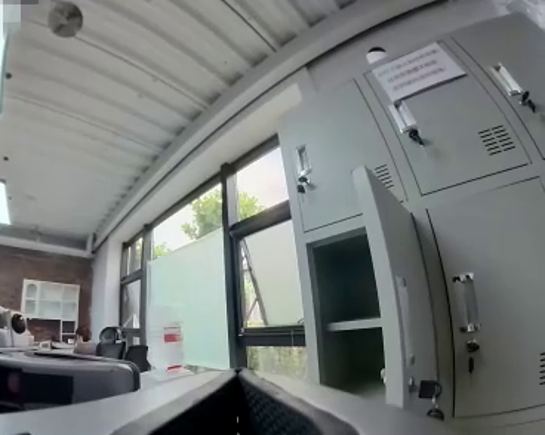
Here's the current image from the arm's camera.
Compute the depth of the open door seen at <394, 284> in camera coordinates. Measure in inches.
9.0 in
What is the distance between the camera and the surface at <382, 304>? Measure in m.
0.227 m
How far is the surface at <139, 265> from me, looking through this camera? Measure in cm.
267.8 cm
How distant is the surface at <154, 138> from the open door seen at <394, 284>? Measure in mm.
2262 mm
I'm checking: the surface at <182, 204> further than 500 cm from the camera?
no
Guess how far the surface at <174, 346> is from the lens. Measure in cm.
116.8 cm
